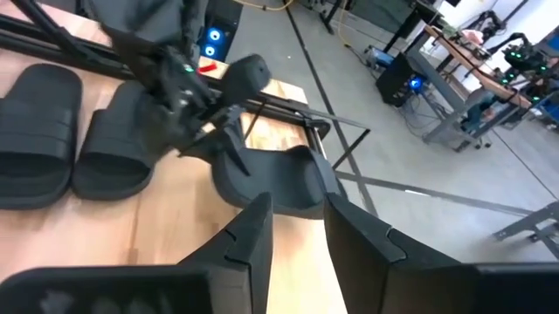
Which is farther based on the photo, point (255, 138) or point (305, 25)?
point (305, 25)

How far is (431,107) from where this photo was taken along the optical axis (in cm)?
338.0

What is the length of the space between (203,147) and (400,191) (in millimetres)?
2300

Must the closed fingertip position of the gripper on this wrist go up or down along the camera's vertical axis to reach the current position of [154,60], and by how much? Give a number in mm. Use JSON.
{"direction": "up", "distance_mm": 112}

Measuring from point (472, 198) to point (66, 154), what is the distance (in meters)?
3.277

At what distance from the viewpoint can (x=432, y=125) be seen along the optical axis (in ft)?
11.027

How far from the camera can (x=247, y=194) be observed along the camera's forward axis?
13.07 inches

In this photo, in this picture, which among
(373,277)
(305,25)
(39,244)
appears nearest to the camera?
(373,277)

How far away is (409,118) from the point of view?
341.9cm

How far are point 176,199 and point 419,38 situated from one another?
388.9 centimetres

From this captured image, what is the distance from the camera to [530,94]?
2.919m

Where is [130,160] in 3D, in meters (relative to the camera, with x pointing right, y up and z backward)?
(-0.209, -0.009, -0.403)

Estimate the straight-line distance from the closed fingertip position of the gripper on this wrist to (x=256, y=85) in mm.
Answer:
182

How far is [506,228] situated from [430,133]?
1168 mm

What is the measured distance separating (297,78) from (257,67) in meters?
2.657

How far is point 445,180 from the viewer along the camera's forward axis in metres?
2.755

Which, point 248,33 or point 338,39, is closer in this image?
point 248,33

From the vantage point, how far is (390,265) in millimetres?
60

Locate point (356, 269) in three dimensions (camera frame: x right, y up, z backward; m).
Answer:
(0.021, -0.031, -0.076)

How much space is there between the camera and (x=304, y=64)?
3145 mm

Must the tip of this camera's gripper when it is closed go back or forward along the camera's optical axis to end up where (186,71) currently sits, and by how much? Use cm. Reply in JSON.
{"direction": "forward", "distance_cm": 18.5}

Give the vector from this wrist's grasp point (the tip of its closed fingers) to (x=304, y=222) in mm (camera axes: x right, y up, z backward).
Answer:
(32, -93, -357)

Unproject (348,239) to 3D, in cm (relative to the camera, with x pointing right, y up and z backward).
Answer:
(2.0, -2.4, -8.1)

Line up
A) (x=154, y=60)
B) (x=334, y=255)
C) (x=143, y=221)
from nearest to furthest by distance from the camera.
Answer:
(x=334, y=255)
(x=154, y=60)
(x=143, y=221)

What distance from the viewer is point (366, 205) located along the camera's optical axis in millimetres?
2016

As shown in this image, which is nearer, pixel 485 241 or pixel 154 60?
pixel 154 60

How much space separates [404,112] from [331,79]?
106.2cm
